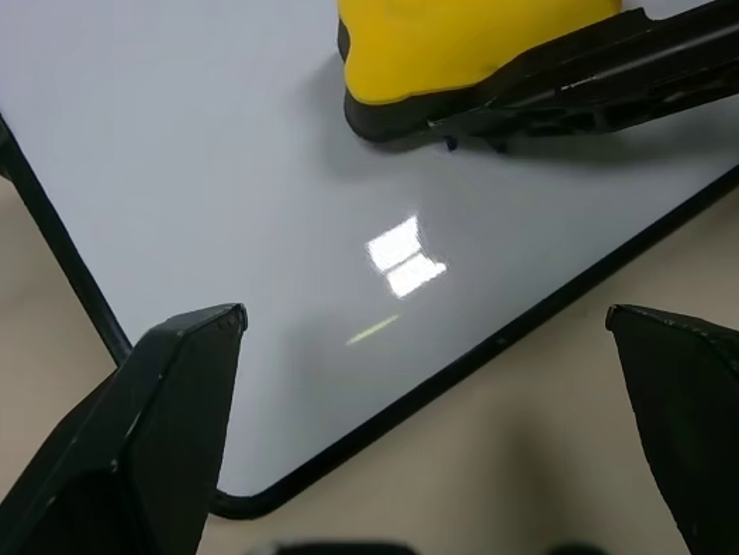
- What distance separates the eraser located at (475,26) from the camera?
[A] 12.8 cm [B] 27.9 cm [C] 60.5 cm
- [A] 12.8 cm
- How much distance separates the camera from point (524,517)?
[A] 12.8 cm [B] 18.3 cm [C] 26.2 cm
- [A] 12.8 cm
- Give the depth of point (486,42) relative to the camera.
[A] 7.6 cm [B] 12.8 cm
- [B] 12.8 cm
